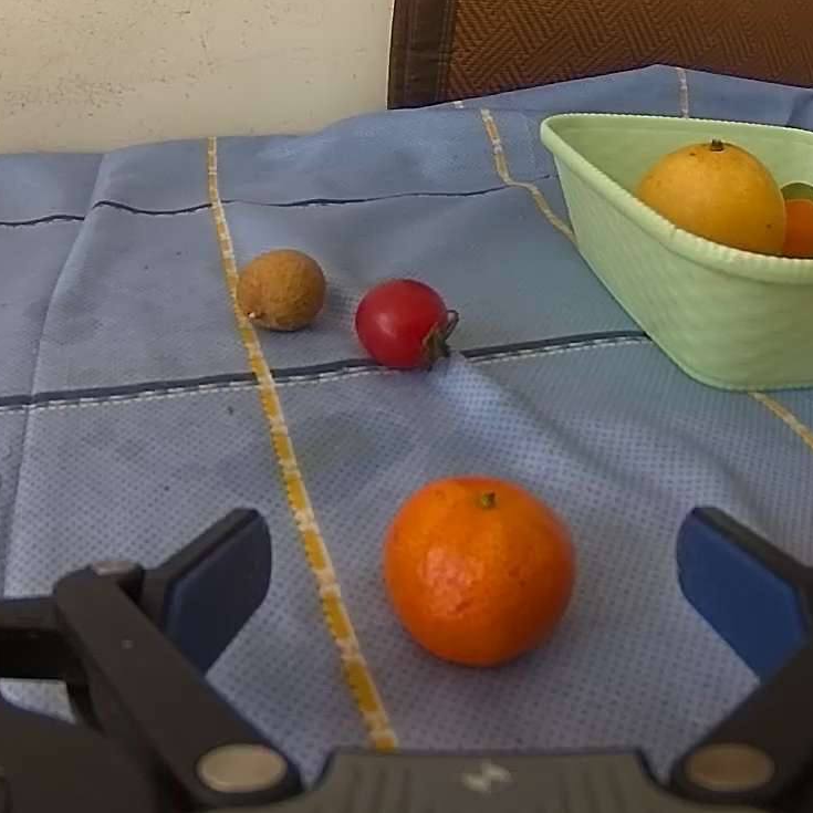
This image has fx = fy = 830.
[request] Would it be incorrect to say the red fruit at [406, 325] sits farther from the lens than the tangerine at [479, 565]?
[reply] no
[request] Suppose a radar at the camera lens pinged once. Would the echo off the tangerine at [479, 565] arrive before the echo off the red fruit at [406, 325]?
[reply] yes
